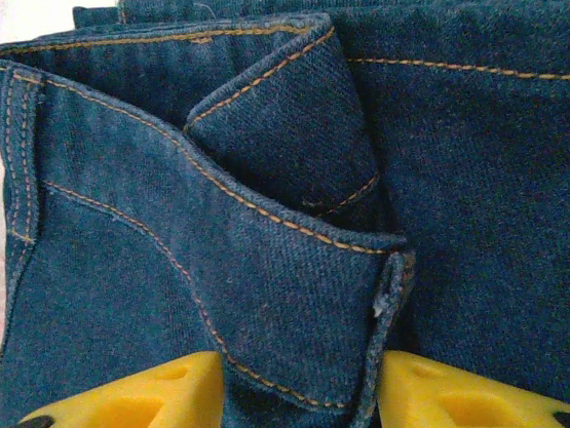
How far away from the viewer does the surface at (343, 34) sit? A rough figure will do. 10 cm
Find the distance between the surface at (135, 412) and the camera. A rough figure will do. 7 cm
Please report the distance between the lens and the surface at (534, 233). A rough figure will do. 8 cm
